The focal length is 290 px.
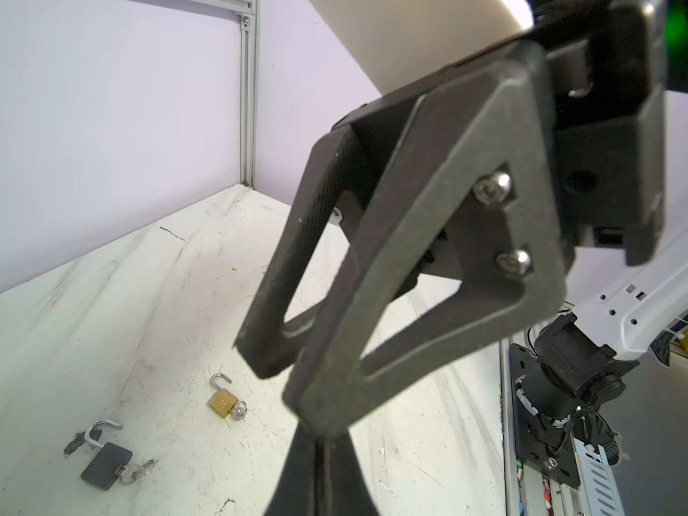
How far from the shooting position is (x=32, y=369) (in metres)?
0.326

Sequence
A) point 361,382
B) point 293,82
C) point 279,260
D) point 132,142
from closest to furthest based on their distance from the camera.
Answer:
point 361,382 → point 279,260 → point 132,142 → point 293,82

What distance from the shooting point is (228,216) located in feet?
2.192

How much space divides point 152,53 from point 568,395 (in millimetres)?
815

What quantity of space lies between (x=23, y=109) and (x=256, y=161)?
49.6 cm

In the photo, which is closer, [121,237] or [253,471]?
[253,471]

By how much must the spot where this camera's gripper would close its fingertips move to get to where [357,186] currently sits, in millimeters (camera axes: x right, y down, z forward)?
(12, -75, 14)

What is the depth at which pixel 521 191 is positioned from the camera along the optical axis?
0.229 ft

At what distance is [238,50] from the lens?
66.1cm

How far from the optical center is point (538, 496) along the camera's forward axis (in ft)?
1.200

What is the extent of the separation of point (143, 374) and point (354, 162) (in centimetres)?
39.8

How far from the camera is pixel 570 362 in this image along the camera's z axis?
0.389 m

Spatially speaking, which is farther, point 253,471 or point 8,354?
point 8,354

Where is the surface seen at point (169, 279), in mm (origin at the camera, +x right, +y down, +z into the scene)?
(-304, 34, 483)

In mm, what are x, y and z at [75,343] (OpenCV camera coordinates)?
(-358, 107, 361)

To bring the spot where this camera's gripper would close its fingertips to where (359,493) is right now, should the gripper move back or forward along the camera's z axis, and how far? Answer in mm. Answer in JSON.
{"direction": "back", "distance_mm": 33}

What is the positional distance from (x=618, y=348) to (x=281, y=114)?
74.7 cm

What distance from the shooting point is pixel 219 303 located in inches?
18.44

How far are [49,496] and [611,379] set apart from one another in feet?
1.964

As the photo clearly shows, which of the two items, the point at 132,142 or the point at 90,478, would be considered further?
the point at 132,142

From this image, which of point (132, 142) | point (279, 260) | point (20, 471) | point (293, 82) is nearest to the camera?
point (279, 260)

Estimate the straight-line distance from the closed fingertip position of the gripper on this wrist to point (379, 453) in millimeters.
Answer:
315

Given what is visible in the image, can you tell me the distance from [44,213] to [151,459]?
399 mm

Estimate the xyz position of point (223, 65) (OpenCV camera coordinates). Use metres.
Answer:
(-0.276, -0.409, 0.636)

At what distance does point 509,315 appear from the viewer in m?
0.082

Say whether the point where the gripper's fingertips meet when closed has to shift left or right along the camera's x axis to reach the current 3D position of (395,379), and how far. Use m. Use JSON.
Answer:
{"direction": "right", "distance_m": 0.020}

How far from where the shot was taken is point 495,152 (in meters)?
0.064
